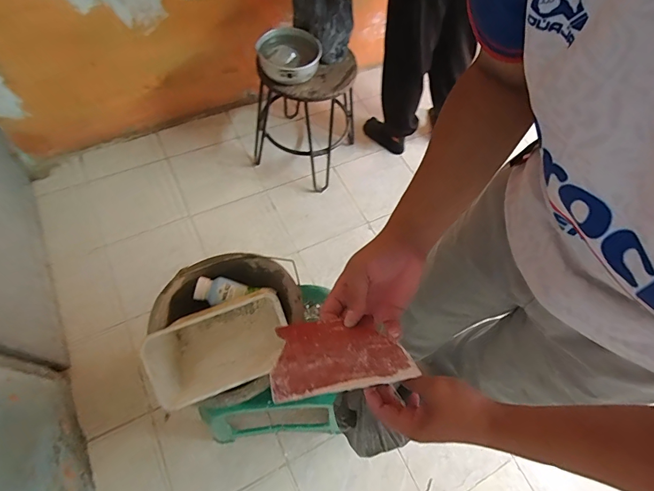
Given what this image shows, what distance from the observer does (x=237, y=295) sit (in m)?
0.70

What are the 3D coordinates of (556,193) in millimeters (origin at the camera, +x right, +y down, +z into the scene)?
(207, -47, 338)

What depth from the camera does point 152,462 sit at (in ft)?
3.64

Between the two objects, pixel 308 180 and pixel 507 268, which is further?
pixel 308 180

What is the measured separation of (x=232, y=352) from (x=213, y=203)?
3.499ft

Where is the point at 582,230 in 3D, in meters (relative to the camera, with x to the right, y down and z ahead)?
(0.224, -0.013, 0.329)

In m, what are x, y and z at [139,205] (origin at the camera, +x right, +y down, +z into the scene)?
(-0.761, -0.165, 1.587)

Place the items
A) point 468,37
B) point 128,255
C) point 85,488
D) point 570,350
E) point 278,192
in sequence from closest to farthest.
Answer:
point 570,350
point 85,488
point 468,37
point 128,255
point 278,192

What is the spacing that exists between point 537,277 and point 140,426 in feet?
3.81

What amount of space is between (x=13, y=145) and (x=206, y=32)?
35.07 inches

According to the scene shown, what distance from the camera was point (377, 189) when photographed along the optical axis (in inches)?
65.42

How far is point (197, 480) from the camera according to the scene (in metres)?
1.10

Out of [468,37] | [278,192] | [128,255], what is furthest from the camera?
[278,192]

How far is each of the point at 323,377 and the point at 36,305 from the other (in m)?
1.33

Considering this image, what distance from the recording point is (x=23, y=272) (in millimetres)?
1312

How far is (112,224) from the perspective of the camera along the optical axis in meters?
1.52

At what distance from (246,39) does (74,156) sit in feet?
2.92

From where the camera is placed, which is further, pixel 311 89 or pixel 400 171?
pixel 400 171

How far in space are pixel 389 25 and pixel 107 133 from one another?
1289mm

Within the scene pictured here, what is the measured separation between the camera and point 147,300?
1.36m

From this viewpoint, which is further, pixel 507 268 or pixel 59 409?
pixel 59 409

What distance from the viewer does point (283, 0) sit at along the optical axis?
1473 mm

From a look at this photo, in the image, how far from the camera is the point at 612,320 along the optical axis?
17.18 inches
